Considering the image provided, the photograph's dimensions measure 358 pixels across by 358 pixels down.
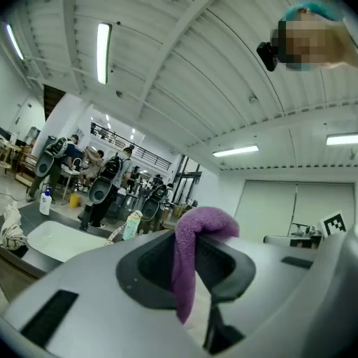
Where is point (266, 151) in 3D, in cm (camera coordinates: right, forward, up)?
(218.4, 214.4, 68.7)

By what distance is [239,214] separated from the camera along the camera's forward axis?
10.525ft

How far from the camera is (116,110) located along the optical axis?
7.599 ft

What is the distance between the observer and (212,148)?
113.93 inches

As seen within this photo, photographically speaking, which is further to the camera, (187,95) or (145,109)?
(145,109)

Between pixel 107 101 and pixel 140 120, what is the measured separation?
1097 millimetres

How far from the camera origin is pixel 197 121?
7.215 feet

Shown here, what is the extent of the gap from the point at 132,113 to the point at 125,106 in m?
0.26

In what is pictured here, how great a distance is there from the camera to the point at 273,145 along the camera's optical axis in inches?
73.30

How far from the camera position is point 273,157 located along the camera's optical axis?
2.23 m

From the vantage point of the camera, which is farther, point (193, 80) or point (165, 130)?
point (165, 130)

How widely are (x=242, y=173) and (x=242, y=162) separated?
0.62 meters

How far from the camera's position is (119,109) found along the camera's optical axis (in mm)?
2334

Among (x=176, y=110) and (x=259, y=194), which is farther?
(x=259, y=194)

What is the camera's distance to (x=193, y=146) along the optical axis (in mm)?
3350

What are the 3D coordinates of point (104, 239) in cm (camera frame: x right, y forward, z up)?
(-46.4, 52.8, -37.8)

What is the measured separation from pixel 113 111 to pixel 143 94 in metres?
1.32
